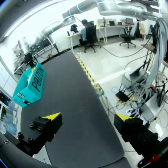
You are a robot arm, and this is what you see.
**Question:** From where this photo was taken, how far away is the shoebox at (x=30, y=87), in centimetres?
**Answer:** 43.1cm.

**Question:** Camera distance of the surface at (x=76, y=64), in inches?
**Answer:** 26.8in.

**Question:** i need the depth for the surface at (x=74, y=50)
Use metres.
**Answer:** 2.960m.

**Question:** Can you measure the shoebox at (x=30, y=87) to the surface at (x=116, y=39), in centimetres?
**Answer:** 393.9cm.

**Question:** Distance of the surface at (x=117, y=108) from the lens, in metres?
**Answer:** 0.916m.

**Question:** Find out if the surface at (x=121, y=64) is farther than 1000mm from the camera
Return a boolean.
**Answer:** True

